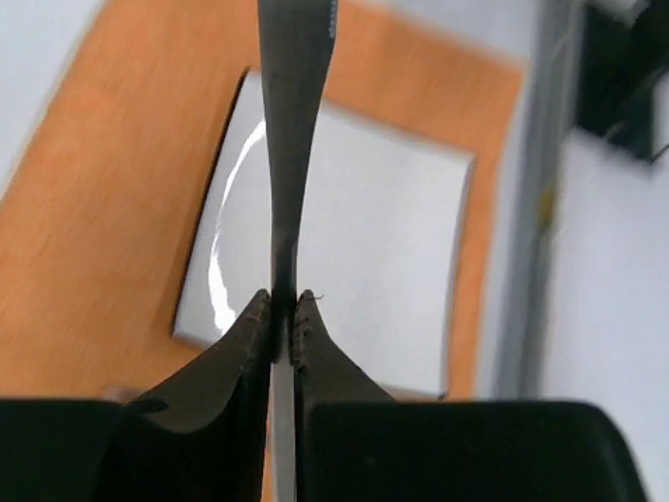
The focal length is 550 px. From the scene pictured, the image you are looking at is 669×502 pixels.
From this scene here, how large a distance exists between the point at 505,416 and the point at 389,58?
51.4cm

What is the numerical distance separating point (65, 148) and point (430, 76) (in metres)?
0.33

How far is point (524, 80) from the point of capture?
0.59 m

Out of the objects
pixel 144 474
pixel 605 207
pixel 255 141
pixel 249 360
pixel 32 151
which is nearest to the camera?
pixel 144 474

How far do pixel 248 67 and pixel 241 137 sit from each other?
7.3 centimetres

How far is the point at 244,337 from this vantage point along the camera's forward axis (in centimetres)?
10.7

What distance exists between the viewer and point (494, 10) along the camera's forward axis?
0.60 metres

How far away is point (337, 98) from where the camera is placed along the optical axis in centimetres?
48.4

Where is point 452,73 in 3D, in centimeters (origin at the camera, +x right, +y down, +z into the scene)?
(11.3, -17.1, 52.9)

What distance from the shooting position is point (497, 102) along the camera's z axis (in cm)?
53.7

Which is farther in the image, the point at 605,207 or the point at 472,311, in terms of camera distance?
the point at 605,207

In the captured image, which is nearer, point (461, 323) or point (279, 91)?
point (279, 91)

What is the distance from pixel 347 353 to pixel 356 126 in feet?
0.63

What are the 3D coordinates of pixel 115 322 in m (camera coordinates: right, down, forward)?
(-0.149, 0.048, 0.367)

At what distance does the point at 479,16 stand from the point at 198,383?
598 mm

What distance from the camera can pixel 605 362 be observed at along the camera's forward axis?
533 mm

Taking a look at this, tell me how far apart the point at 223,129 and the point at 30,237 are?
0.16 metres

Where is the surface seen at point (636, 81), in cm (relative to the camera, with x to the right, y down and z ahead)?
(31.5, -17.8, 58.4)

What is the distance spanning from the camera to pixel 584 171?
1.914ft

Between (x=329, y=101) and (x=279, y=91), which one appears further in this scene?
(x=329, y=101)

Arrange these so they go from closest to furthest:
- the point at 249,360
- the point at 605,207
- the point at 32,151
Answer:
the point at 249,360 → the point at 32,151 → the point at 605,207

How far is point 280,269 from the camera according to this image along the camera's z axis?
5.27 inches

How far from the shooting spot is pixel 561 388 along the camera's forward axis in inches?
19.87
